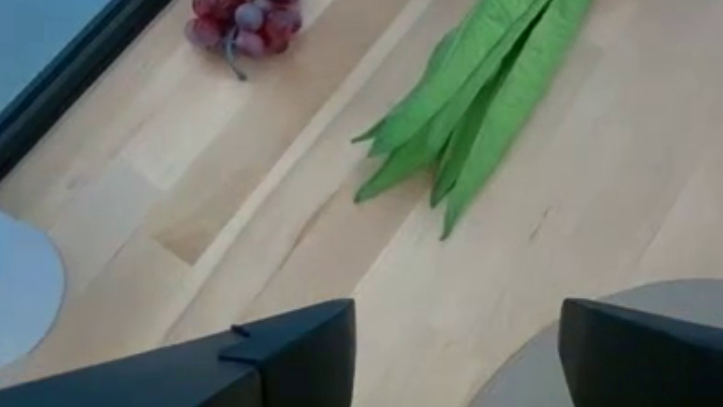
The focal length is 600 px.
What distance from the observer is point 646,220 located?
38.2 centimetres

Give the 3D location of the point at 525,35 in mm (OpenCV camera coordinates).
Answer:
(108, -110, 390)

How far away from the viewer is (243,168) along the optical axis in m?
0.411

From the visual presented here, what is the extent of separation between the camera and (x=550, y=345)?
1.169 feet

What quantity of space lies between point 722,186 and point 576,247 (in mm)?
112

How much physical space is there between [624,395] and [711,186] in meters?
0.363

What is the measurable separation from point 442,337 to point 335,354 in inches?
11.22

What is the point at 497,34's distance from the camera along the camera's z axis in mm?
370

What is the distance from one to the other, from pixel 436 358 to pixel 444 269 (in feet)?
0.184

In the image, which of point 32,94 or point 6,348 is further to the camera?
point 32,94

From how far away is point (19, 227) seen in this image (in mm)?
372

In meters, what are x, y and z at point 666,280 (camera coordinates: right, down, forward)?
(0.196, 0.050, 0.366)

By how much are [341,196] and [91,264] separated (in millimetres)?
167

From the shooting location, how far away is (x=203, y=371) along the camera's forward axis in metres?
0.060

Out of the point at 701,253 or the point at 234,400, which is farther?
the point at 701,253

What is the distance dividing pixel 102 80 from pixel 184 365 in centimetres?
42.7

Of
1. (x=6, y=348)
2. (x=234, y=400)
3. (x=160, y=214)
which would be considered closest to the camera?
(x=234, y=400)

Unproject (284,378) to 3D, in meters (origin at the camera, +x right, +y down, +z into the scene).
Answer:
(-0.009, 0.020, 0.069)

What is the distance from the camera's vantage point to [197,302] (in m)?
0.380

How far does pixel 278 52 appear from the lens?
0.433 metres

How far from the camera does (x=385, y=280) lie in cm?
37.8

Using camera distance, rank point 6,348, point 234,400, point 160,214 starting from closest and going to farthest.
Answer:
point 234,400, point 6,348, point 160,214
